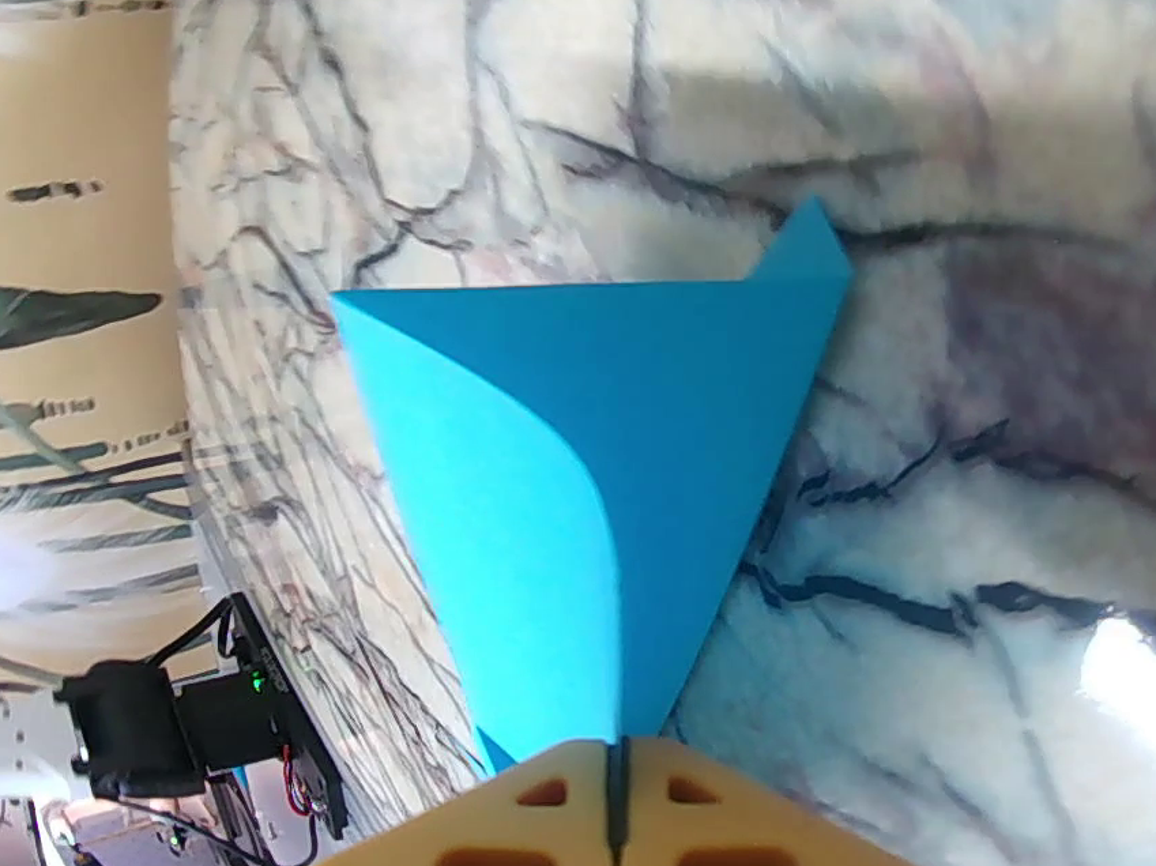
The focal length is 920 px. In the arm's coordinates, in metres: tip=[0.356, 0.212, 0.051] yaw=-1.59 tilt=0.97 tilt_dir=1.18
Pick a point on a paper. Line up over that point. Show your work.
Paper: pixel (624, 422)
Where the gripper would land: (923, 627)
Error right in the picture ≈ -0.016 m
Error up in the picture ≈ 0.035 m
Picture right, in the arm's axes = (cos(yaw), sin(yaw)) = (cos(-1.59), sin(-1.59)) = (-0.019, -1.000)
Picture up, in the arm's axes = (-sin(yaw), cos(yaw)) = (1.000, -0.019)
Move = error right × picture right + error up × picture up = -0.016 × (-0.019, -1.000) + 0.035 × (1.000, -0.019) = (0.035, 0.015) m
New position = tip + move = (0.356, 0.212) + (0.035, 0.015) = (0.391, 0.227) m
Distance to move = √(0.035² + 0.015²) = 0.038 m
Lined up already (within 0.02 m)? 0.038 ≥ 0.02, so no
